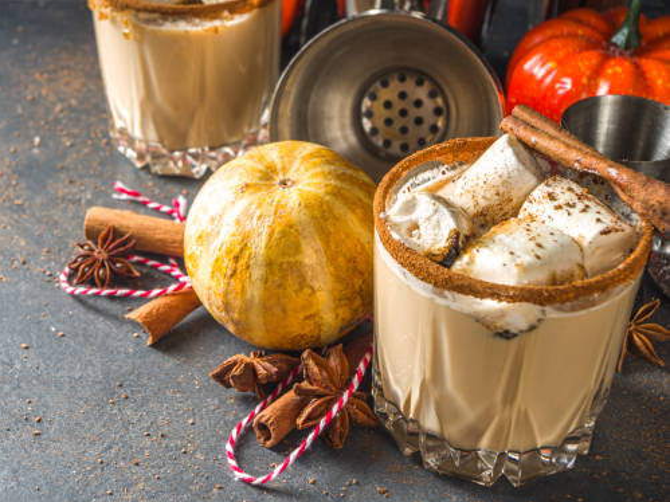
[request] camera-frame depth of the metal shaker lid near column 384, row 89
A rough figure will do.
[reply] I'd estimate 20 in.
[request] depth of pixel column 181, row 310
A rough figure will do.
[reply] I'd estimate 19 in.
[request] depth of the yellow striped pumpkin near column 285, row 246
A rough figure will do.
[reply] I'd estimate 17 in.
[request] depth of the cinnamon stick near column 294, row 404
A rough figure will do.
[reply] I'd estimate 17 in.
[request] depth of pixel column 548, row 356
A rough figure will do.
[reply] I'd estimate 15 in.
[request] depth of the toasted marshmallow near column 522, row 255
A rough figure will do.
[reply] I'd estimate 14 in.
